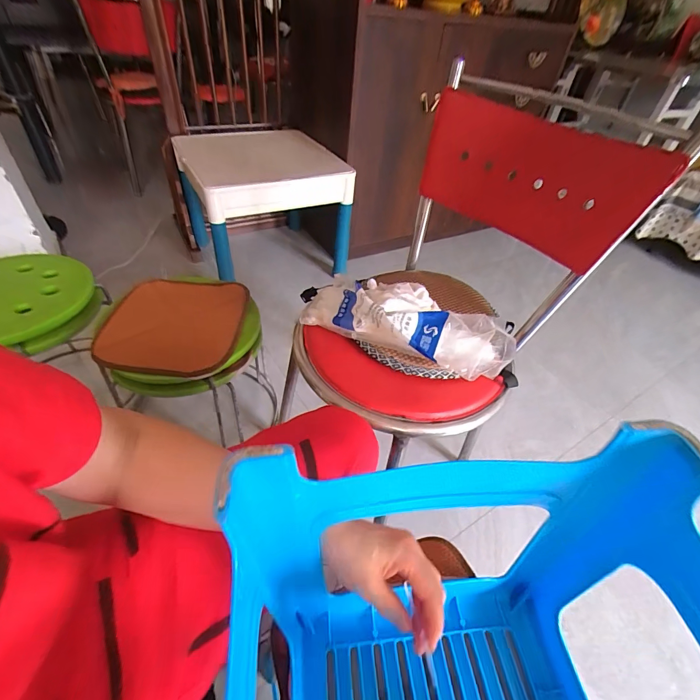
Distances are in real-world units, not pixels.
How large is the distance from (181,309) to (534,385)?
1.082 meters

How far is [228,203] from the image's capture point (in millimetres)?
1142

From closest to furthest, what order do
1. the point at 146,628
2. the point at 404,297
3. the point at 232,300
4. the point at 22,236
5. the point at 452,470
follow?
the point at 452,470 < the point at 146,628 < the point at 404,297 < the point at 232,300 < the point at 22,236

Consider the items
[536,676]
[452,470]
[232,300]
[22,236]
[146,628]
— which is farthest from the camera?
[22,236]

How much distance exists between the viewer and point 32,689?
240 mm

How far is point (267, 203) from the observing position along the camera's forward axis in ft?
3.881

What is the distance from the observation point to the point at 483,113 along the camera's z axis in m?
0.635

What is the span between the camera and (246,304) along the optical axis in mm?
820

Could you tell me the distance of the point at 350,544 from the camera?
34.7 centimetres

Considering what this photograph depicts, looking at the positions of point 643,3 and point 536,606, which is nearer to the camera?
point 536,606

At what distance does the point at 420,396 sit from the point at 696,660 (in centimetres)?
77.3

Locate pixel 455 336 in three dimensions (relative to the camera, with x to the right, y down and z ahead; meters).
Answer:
(0.163, -0.021, 0.583)

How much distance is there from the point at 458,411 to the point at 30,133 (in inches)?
102.29

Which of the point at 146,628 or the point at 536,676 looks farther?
the point at 536,676

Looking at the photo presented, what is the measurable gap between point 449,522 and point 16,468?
31.86 inches

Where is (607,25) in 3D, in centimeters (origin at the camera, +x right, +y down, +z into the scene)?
(135.5, -170.3, 197.2)

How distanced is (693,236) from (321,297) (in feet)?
6.801

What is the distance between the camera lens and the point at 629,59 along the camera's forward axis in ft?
6.660

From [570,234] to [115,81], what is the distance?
76.63 inches

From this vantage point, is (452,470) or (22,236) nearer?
(452,470)

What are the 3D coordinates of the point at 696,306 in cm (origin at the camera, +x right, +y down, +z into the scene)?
(163.8, -20.4, 177.6)

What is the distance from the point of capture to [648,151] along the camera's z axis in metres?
0.488

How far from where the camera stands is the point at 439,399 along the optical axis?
2.010 feet
